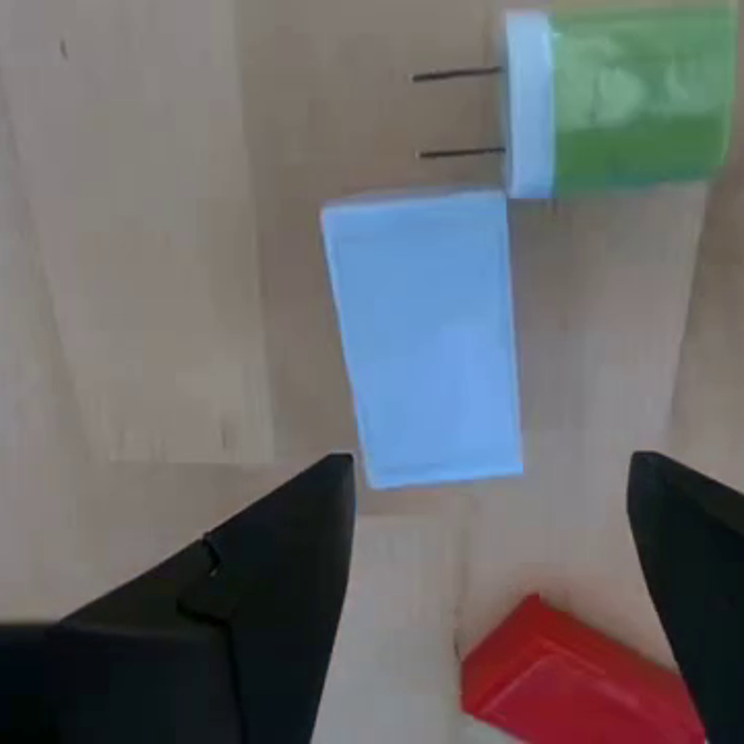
**If the light blue rectangular block at [414, 244] and the red block at [561, 689] were swept leftward together in the camera's view, which of the light blue rectangular block at [414, 244] or the red block at [561, 689] would be at the back, liable to be bumped from behind?
(a) the red block
(b) the light blue rectangular block**
a

**If I stand where the camera is, which way do I move my hand to go from the light blue rectangular block at [414, 244] to the red block at [561, 689], right or left?
(a) left
(b) right**
b

**Scanning this photo from bottom to top, which do you reach first, the red block at [561, 689] or the light blue rectangular block at [414, 244]?
(a) the red block
(b) the light blue rectangular block**
a

